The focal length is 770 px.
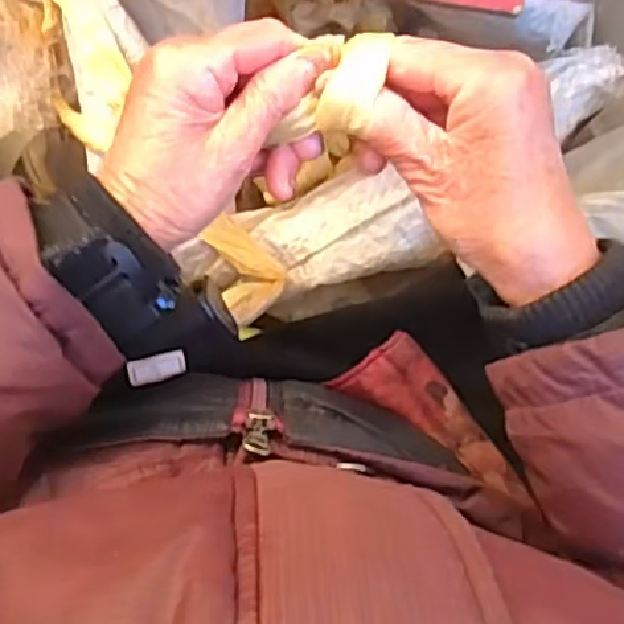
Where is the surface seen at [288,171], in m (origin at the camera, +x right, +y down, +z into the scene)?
(-0.010, -0.059, 0.316)

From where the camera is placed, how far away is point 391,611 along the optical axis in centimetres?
16.6

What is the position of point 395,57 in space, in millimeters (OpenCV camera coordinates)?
(32, -99, 296)

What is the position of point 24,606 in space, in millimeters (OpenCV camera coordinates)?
(-58, 59, 157)

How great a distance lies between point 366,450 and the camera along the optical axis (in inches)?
12.51

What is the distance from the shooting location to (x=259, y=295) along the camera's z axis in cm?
39.2

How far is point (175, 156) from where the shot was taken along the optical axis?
278mm

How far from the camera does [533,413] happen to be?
293 mm

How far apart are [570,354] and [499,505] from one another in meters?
0.101

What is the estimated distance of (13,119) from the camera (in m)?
0.439

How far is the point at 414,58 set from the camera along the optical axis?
0.293 metres

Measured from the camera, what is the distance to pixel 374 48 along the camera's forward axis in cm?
29.6

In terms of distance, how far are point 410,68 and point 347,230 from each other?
0.140 meters

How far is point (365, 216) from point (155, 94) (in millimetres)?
175

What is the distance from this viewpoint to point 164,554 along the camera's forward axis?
17.2cm

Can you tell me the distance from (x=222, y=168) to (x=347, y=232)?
148 millimetres

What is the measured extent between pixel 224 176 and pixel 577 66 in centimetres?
26.2

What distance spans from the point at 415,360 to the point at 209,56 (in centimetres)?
16.4
